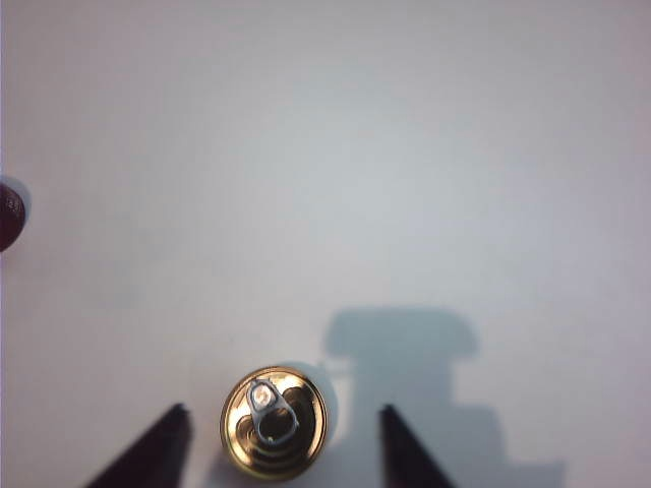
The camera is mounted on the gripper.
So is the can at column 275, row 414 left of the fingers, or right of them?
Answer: Left.
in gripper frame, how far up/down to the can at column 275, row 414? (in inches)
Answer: Down: 4.5 inches.
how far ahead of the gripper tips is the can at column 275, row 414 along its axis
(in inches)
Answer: Approx. 3.6 inches.
